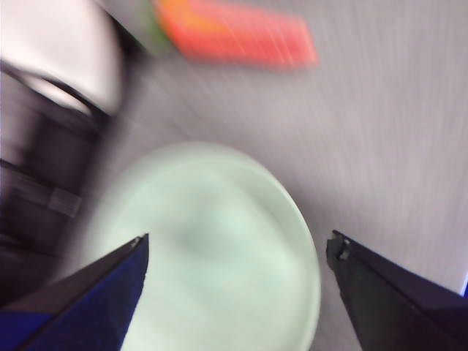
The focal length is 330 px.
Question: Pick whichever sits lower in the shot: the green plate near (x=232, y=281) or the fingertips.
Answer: The green plate near (x=232, y=281)

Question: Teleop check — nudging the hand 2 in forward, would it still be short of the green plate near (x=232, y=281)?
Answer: Yes

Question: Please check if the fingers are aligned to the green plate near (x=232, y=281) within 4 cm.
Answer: No

